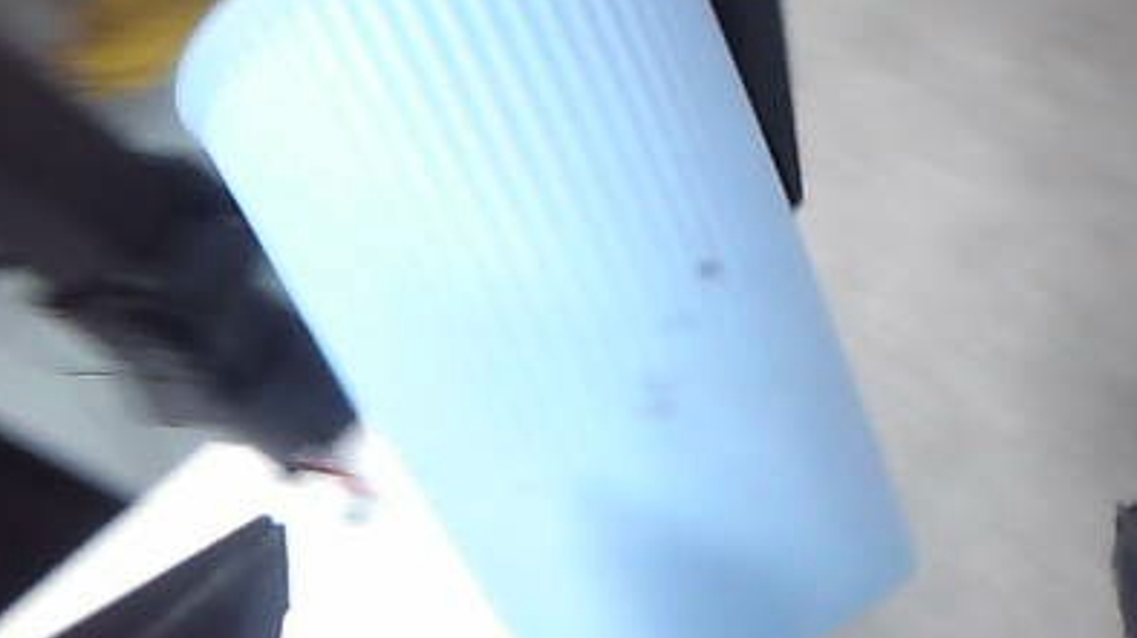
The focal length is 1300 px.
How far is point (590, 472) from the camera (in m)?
0.17
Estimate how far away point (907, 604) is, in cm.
40.1
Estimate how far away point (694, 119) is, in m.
0.17
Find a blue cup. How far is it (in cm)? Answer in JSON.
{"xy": [468, 108], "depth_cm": 15.9}
